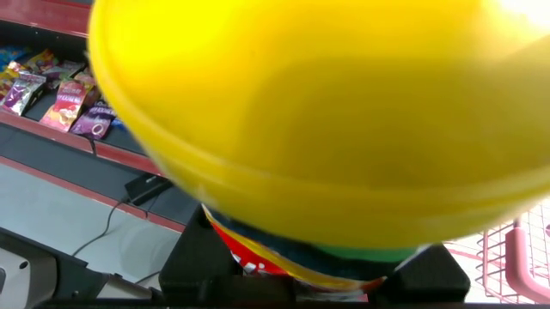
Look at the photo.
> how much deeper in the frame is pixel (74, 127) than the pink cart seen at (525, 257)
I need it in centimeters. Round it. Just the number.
45
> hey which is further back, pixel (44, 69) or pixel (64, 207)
pixel (64, 207)
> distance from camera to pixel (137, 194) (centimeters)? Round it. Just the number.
109
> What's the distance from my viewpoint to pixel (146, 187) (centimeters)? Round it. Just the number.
109
